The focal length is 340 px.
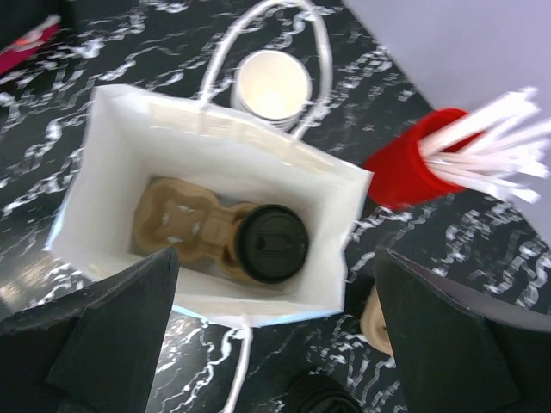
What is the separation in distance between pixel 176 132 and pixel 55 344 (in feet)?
0.812

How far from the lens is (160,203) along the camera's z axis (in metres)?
0.464

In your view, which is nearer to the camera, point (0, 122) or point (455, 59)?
point (0, 122)

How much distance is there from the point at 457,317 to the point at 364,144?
0.514 m

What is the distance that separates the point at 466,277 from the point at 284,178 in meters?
0.405

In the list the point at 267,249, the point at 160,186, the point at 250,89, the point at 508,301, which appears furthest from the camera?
the point at 508,301

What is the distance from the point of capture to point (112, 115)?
0.261 m

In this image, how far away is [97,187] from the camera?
27.7cm

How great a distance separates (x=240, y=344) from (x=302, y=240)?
198 millimetres

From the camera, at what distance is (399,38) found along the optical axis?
0.568 meters

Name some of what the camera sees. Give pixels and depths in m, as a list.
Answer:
- cardboard carrier (185,222): 0.486 m
- black lid (272,243): 0.370 m

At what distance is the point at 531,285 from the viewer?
0.580 m

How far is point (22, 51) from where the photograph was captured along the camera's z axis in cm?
46.2

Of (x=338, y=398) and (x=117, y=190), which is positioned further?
(x=338, y=398)

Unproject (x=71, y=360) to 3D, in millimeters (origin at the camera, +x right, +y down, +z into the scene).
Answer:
(-45, 33, 73)

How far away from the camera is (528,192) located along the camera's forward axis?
351mm

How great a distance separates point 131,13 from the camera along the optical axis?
52.7 centimetres

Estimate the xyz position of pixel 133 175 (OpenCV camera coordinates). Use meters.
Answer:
(-0.162, -0.038, 0.376)
